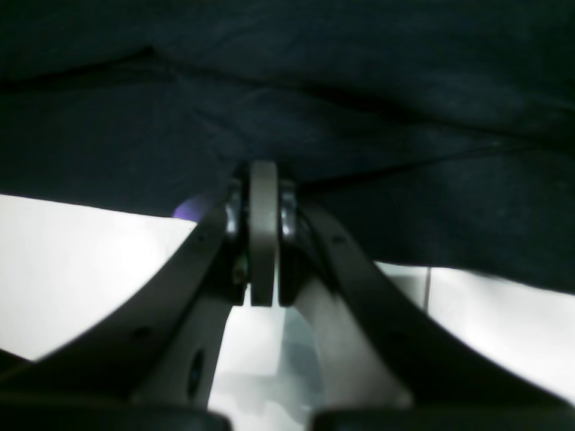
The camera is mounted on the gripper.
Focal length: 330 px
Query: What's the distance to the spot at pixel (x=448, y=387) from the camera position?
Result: About 5 cm.
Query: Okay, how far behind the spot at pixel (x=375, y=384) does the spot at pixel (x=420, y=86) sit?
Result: About 7 cm.
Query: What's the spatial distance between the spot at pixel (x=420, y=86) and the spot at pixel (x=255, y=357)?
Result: About 14 cm.
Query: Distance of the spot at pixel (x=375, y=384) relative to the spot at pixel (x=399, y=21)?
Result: About 13 cm.
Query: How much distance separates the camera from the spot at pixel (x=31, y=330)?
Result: About 22 cm.
